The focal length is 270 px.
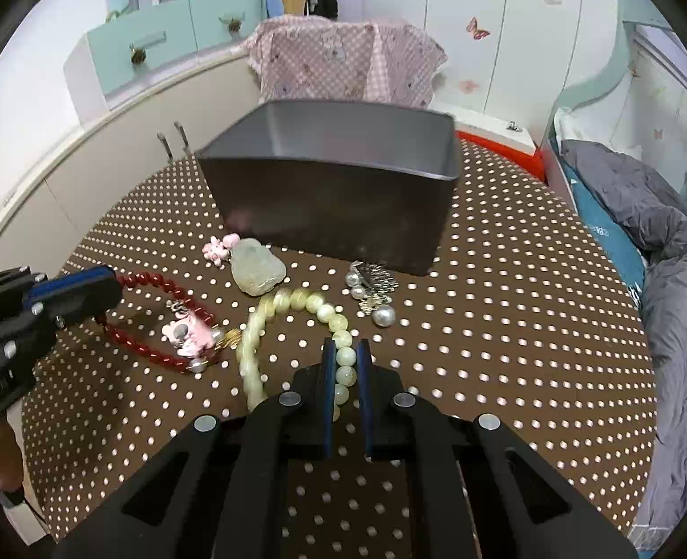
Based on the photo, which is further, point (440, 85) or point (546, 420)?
point (440, 85)

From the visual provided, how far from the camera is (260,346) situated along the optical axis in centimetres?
13.7

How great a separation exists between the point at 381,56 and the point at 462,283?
0.821 metres

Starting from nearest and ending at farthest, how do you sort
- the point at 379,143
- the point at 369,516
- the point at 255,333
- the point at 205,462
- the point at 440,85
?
the point at 205,462 < the point at 369,516 < the point at 255,333 < the point at 379,143 < the point at 440,85

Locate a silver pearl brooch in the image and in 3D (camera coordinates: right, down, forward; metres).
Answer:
[374,287], at (0.017, 0.004, 0.153)

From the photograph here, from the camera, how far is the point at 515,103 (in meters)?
1.030

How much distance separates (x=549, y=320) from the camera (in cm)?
13.7

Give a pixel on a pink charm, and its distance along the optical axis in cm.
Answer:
(189, 333), 13.6 cm

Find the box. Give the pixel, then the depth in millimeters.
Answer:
(336, 184), 124 millimeters

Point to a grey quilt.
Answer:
(665, 238)

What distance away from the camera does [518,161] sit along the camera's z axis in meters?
1.006

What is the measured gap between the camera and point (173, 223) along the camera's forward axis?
199mm

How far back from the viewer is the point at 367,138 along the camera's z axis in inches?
7.46

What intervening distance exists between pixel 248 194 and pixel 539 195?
0.251 meters

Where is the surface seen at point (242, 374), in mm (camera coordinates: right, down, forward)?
(-50, 47, 125)

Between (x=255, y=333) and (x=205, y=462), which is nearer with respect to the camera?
(x=205, y=462)

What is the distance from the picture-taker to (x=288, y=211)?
5.85 inches

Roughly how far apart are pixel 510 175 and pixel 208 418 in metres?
0.295

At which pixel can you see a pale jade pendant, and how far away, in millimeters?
(256,268), 158 millimeters

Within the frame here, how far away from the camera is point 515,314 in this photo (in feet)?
0.463

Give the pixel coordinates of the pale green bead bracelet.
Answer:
(295, 300)

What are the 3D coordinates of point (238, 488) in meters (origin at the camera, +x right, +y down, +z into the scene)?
(-0.023, 0.045, 0.043)

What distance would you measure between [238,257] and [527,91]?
1.612 m
